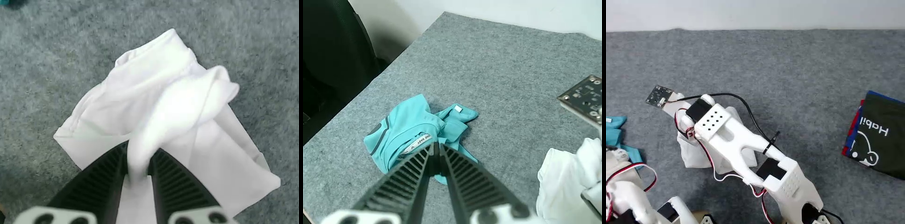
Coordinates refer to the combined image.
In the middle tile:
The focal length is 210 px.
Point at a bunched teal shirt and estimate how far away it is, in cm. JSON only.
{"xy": [411, 133], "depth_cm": 34.5}
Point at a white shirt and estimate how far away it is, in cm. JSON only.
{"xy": [569, 179], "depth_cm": 28.2}
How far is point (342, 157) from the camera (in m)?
0.40
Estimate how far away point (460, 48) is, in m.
0.52
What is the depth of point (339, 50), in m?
0.65
